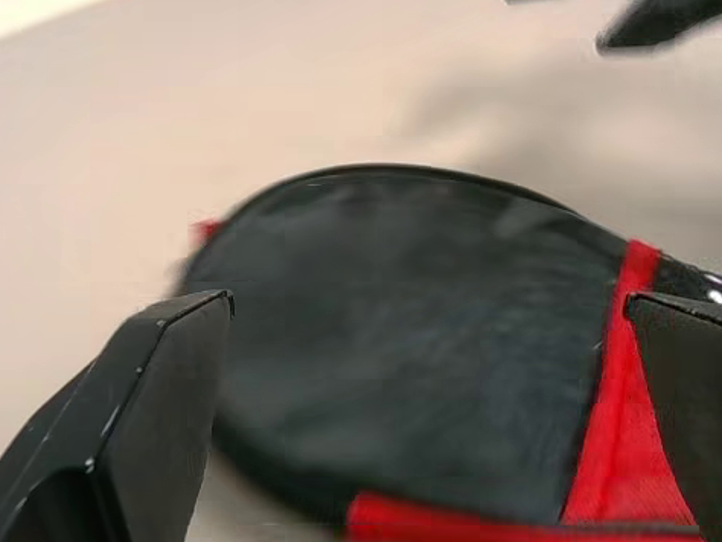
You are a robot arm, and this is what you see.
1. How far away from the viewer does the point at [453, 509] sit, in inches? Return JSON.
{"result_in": 6.3}
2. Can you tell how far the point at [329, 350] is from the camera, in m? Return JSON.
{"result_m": 0.210}
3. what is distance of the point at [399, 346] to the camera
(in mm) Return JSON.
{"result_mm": 211}
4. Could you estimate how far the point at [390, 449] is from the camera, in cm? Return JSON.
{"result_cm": 17.7}
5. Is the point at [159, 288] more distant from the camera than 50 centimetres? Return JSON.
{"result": false}
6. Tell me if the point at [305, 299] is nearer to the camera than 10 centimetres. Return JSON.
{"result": false}
